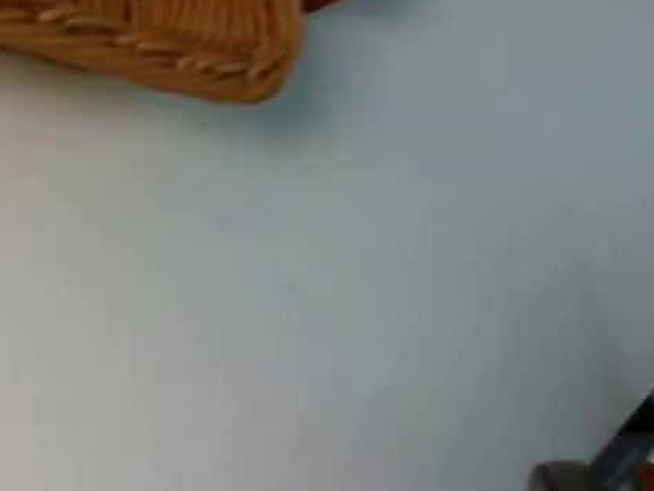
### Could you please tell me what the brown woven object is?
It appears to be a wicker basket.

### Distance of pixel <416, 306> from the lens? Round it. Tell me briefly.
Close to 0.45 metres.

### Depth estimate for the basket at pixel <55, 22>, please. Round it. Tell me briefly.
The camera is 0.29 metres from the basket at pixel <55, 22>.

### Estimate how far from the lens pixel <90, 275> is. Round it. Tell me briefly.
Somewhere near 0.34 metres.

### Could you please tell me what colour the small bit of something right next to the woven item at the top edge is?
Red.

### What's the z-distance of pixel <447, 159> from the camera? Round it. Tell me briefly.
I'd say 0.49 metres.

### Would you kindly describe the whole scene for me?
The photo shows a mostly empty, pale surface with a bluish-grey tint. Part of a brown wicker basket is in the top left corner, with a bit of something red beside it. A dark object, partly cut off and probably part of the gripper, is in the bottom right corner.

